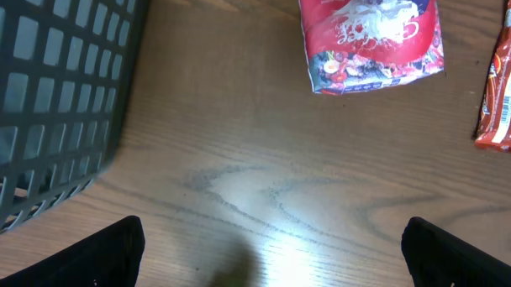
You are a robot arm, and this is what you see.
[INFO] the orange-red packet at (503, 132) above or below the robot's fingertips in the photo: Above
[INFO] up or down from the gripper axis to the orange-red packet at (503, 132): Down
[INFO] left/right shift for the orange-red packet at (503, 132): Right: 268 mm
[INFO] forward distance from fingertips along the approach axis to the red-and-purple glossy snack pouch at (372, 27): 212 mm
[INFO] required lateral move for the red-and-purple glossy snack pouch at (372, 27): Right
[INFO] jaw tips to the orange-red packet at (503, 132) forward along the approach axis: 212 mm
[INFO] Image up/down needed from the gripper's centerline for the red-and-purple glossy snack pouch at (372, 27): Up
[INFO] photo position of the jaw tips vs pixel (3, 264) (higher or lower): Higher
